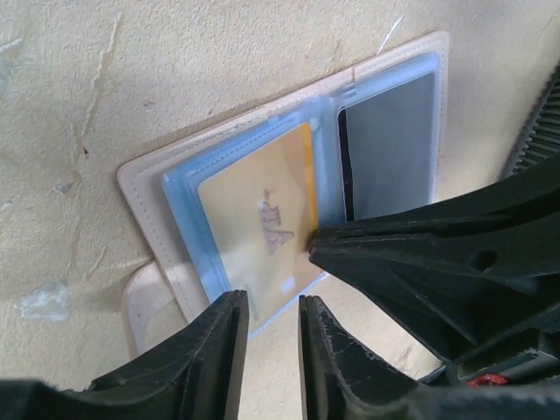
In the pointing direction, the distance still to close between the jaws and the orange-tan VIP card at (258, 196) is 0.046 m.
